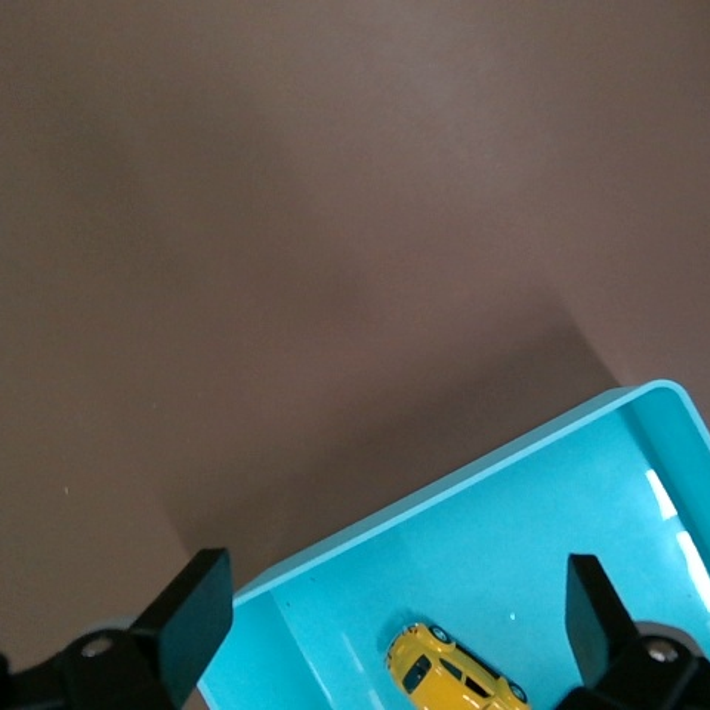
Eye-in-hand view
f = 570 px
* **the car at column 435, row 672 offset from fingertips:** 0.01 meters to the right, then 0.18 meters down, then 0.20 meters forward
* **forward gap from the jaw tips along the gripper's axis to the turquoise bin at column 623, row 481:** 0.24 meters
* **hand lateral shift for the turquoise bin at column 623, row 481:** 0.14 meters to the right
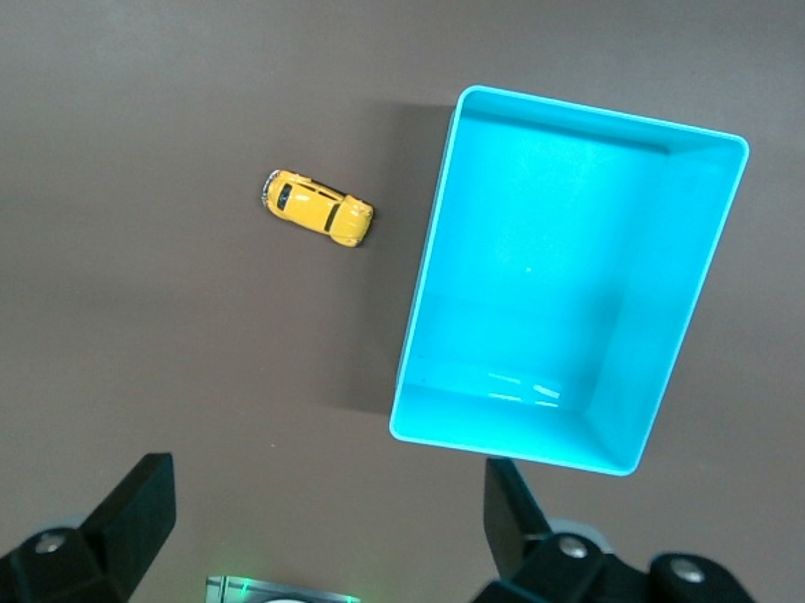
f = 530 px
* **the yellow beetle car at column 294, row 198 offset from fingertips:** 0.06 meters to the left, then 0.09 meters up, then 0.36 meters forward
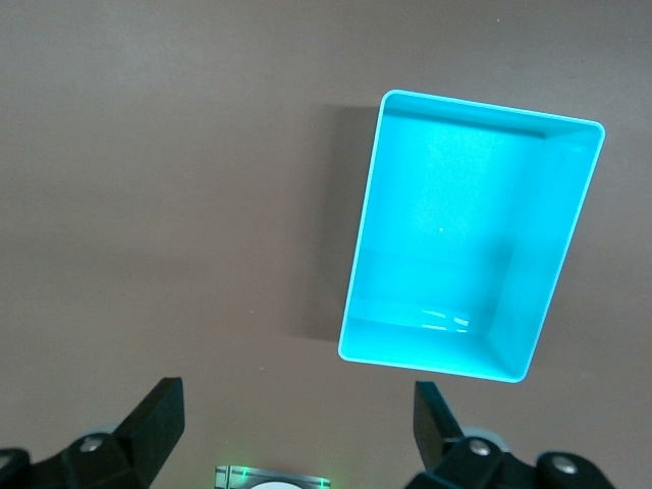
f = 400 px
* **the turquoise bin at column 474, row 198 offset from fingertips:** 0.21 meters to the right, then 0.08 meters up, then 0.38 meters forward
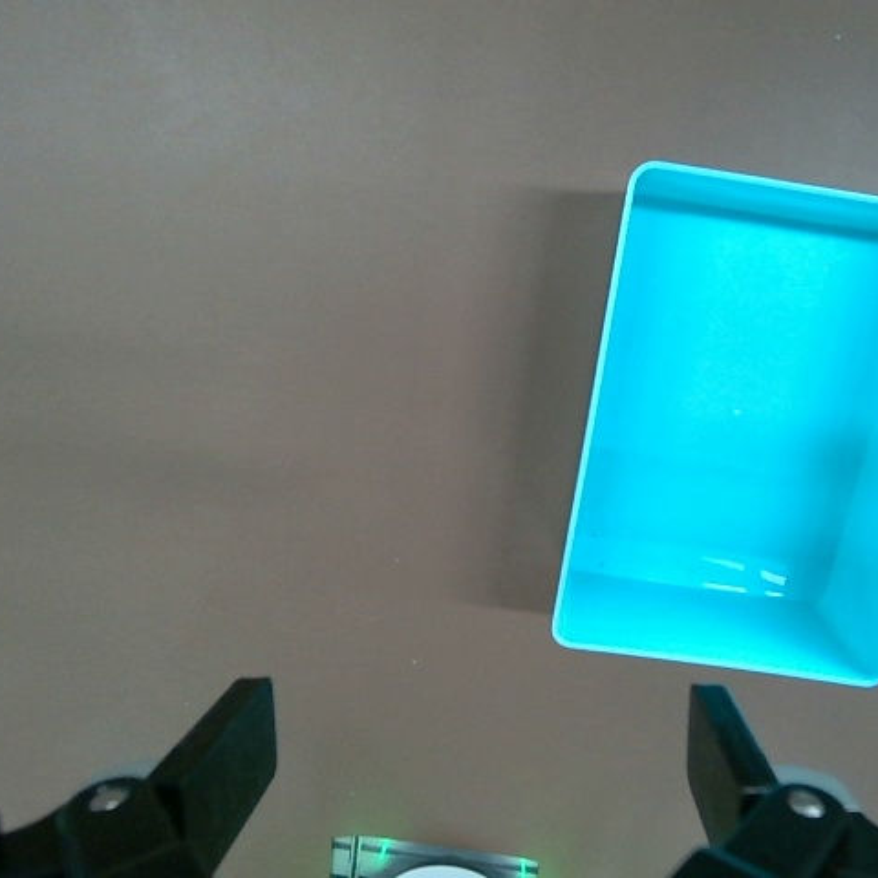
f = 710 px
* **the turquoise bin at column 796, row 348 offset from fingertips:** 0.21 meters to the right, then 0.09 meters up, then 0.38 meters forward
